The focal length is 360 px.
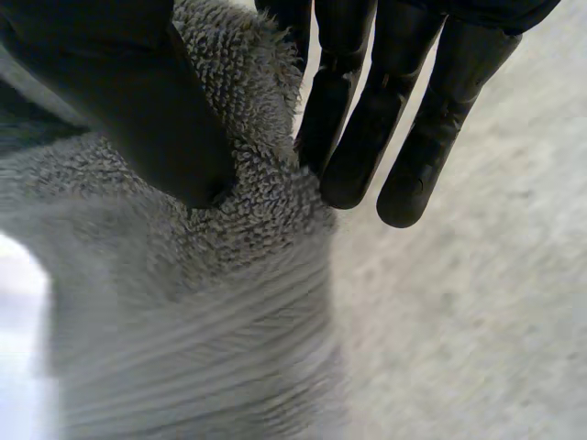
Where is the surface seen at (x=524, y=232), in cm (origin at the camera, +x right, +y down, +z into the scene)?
(30.3, 2.0, 46.5)

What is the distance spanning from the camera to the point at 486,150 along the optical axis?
0.51 metres

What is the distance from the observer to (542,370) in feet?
1.38

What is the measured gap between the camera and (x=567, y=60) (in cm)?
50.7

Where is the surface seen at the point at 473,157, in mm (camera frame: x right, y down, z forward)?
(261, -85, 511)

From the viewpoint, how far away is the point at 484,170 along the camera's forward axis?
50.2 cm

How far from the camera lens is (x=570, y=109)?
0.49 meters

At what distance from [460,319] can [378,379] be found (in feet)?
0.43

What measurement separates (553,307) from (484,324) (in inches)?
3.16

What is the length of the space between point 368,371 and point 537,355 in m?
0.20

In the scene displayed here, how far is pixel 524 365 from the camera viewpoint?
1.397ft

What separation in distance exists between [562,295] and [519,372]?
0.350ft

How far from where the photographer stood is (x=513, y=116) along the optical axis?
1.669ft

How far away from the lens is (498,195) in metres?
0.49

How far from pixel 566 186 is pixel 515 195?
0.06 metres

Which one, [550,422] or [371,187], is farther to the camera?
[371,187]

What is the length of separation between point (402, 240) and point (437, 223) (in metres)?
0.05

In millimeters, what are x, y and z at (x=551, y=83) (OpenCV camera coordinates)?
(369, -188, 505)

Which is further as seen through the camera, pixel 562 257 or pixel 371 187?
pixel 371 187

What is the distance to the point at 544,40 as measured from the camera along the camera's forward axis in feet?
1.72

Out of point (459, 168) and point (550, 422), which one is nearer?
point (550, 422)
